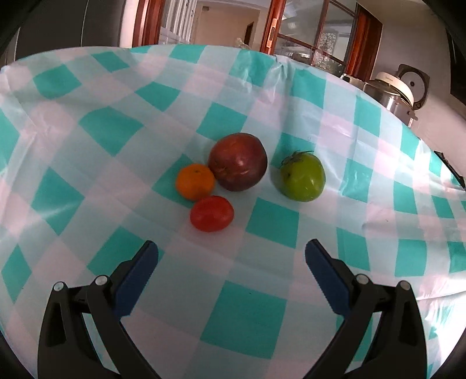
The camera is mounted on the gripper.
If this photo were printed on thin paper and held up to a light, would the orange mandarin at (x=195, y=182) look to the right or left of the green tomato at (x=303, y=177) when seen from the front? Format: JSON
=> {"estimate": "left"}
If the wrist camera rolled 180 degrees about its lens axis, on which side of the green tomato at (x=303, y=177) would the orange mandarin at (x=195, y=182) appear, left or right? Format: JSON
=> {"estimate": "right"}
